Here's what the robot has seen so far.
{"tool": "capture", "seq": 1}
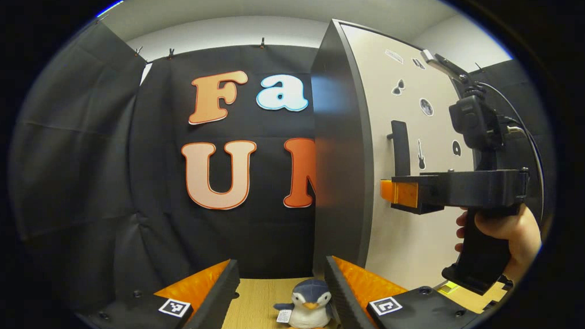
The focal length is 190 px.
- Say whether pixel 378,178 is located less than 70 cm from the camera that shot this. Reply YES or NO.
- YES.
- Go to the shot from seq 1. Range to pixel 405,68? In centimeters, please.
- 33.0 cm.
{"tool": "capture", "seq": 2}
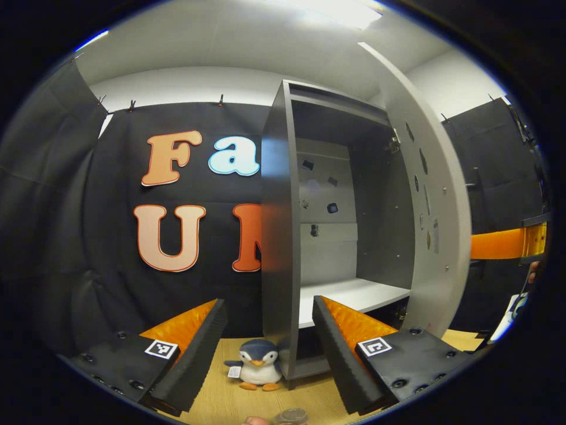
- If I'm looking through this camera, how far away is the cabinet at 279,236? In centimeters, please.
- 40.6 cm.
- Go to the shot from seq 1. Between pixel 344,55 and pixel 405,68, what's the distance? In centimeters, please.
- 16.6 cm.
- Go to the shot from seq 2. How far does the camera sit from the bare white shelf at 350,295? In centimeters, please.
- 44.3 cm.
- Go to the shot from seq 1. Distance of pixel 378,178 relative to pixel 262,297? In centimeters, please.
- 63.8 cm.
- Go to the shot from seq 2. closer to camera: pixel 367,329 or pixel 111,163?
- Pixel 367,329.
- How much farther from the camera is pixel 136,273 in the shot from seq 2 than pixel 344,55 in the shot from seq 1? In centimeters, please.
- 25.6 cm.
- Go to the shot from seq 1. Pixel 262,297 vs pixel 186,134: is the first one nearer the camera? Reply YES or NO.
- YES.
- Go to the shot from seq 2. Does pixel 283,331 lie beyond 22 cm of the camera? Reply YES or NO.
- YES.
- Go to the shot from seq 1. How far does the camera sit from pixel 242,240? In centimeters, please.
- 67.2 cm.
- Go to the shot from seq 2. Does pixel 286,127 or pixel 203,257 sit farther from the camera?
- Pixel 203,257.
